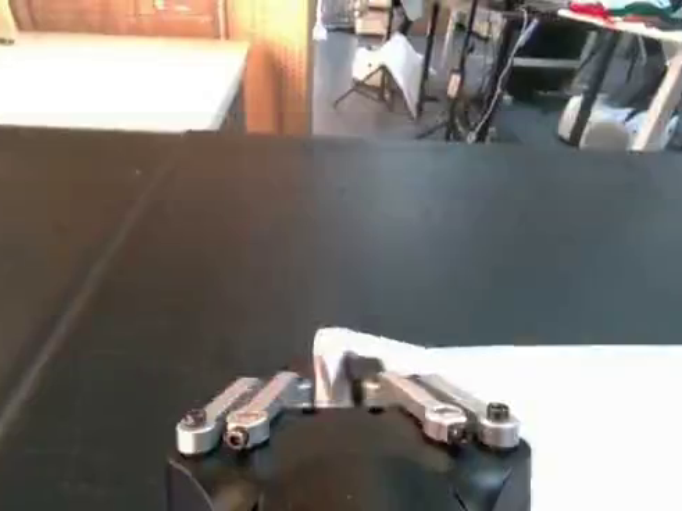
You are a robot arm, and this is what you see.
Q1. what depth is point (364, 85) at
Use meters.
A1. The camera is separated from point (364, 85) by 3.710 meters.

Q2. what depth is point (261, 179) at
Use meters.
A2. The camera is separated from point (261, 179) by 0.436 meters.

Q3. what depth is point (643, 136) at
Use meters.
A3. The camera is separated from point (643, 136) by 1.739 meters.

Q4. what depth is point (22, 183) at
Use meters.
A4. The camera is separated from point (22, 183) by 0.395 meters.

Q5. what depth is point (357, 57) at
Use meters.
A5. The camera is separated from point (357, 57) by 3.843 meters.

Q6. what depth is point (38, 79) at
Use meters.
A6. The camera is separated from point (38, 79) by 0.683 meters.

